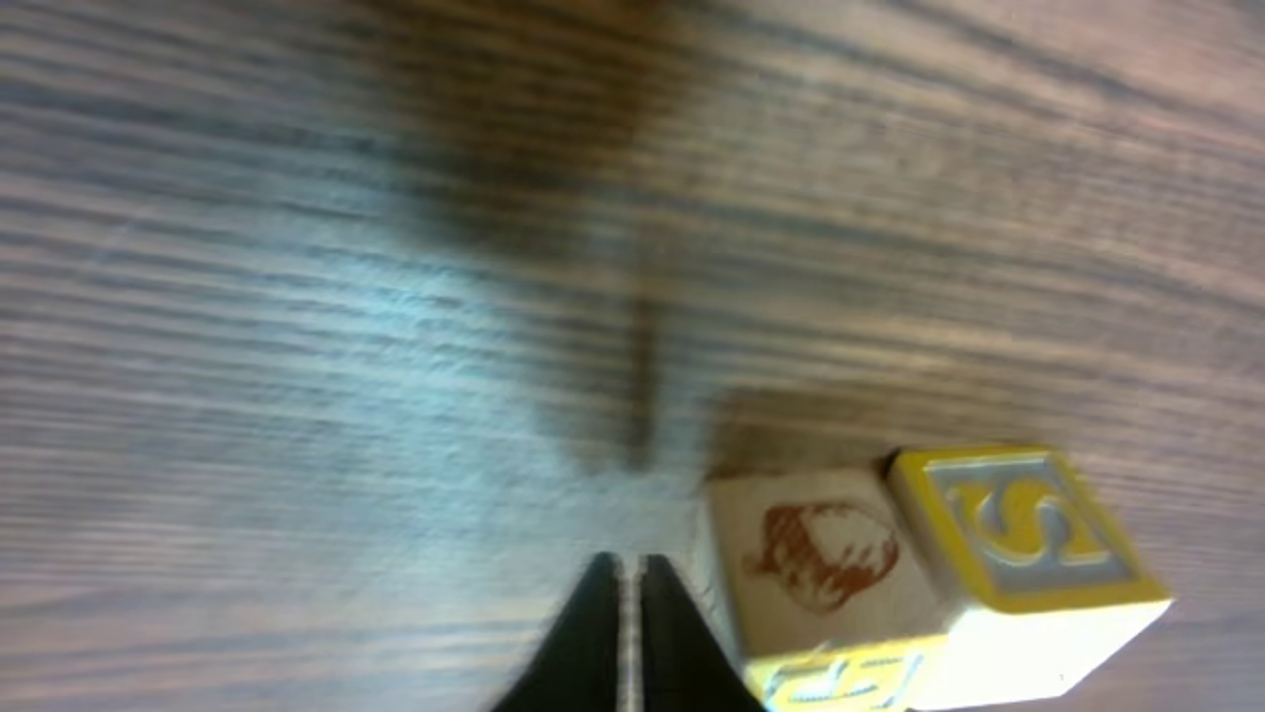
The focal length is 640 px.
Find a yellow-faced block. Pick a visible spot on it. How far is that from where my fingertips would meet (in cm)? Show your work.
Where the fingertips would meet: pixel (625, 589), depth ~ 9.5 cm
Yellow-faced block: pixel (837, 606), depth ~ 9.0 cm
Ahead = object depth - fingertip depth = 9.0 - 9.5 = -0.5 cm
Right of the fingertips ~ 3.0 cm
Down from the fingertips ~ 0.1 cm
Distance = sqrt(ahead**2 + right**2 + down**2) = sqrt((-0.5)**2 + 3.0**2 + 0.1**2) = 3.0 cm
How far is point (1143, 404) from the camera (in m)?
0.11
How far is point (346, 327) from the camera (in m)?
0.08
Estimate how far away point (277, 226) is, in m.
0.07
